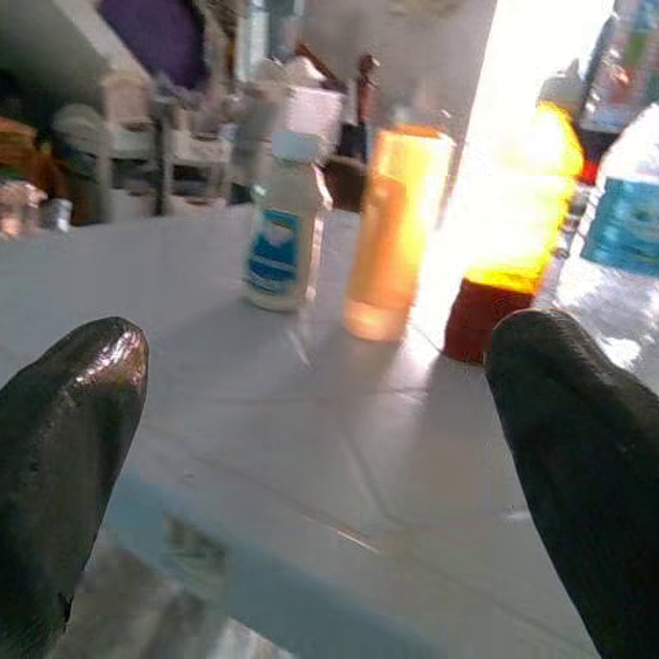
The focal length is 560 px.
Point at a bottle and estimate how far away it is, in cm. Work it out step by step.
Position in the image: (294, 198)
Opposite edges: (255, 217), (322, 226)
Size in pixels = √((322 − 255)² + (226 − 217)²) = 68 px
True size ≈ 5.1 cm
Distance = focal length × true size / size in pixels = 560 × 5.1 / 68 = 42.0 cm
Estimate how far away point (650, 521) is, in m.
0.06
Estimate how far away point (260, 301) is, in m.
0.44
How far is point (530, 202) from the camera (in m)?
0.37
